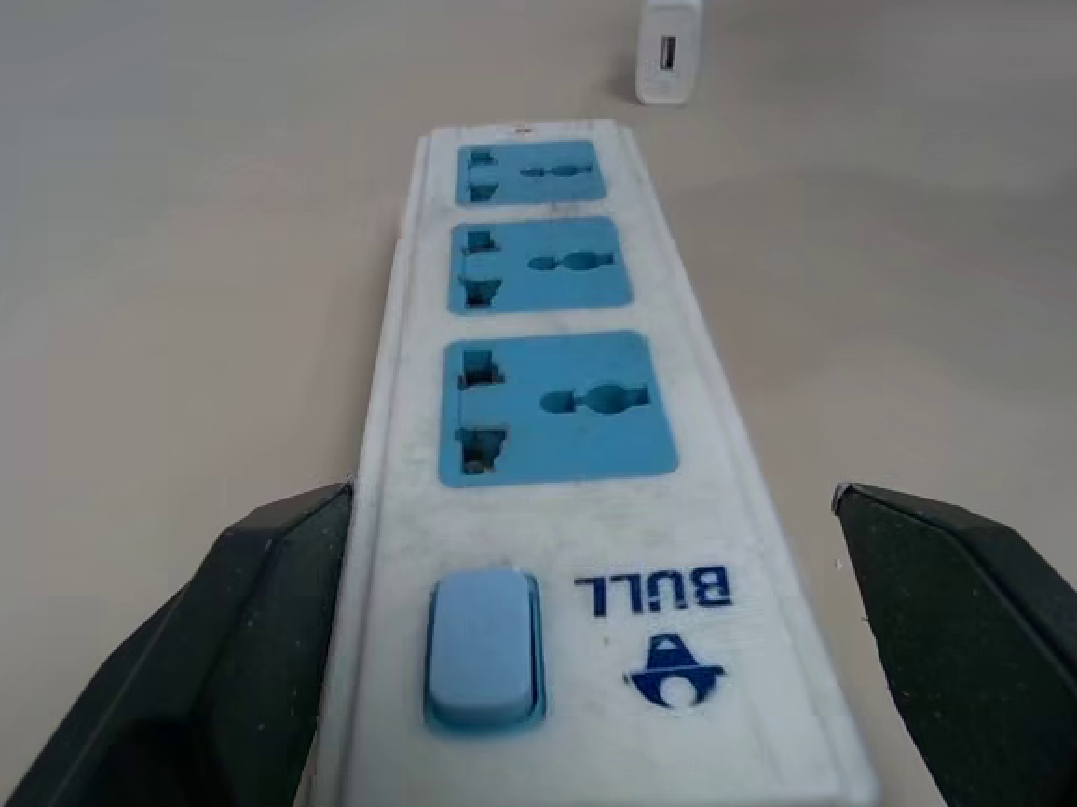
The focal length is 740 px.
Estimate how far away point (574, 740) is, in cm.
7.4
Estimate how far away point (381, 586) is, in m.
0.088
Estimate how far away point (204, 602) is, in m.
0.069
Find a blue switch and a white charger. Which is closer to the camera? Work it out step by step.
Blue switch: at (481, 638), depth ≈ 7.9 cm
White charger: at (668, 38), depth ≈ 25.2 cm
Compare the depths: 7.9 < 25.2
Closer: blue switch
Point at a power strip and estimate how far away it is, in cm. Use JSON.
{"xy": [582, 681], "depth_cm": 7.9}
